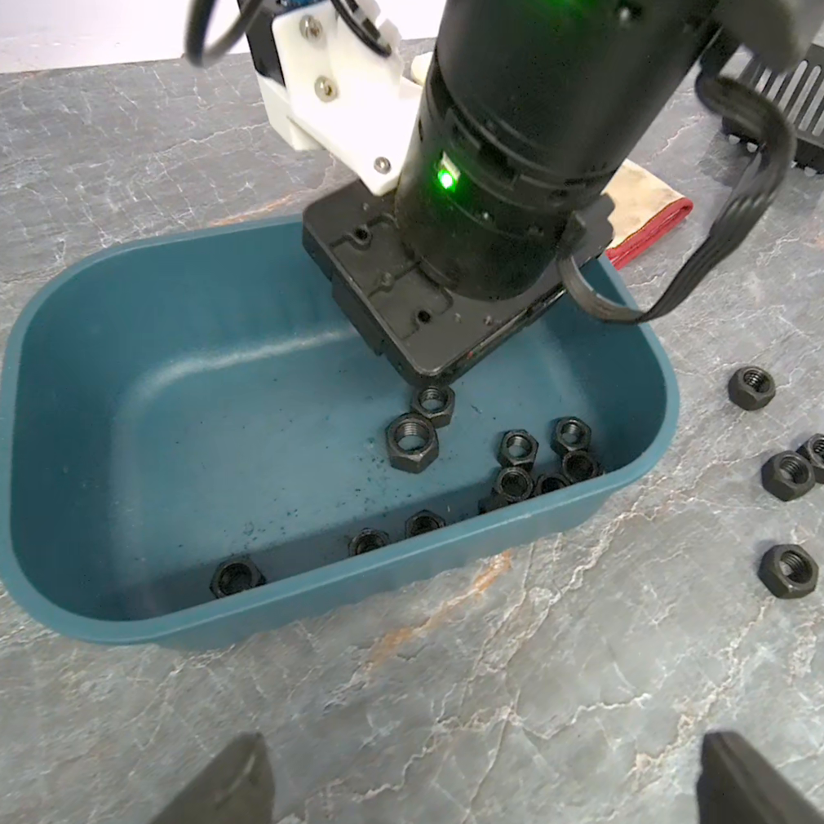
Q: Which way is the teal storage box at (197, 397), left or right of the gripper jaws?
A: Left
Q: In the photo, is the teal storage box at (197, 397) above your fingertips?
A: Yes
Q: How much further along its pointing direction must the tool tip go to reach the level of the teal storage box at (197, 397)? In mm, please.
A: Approximately 192 millimetres
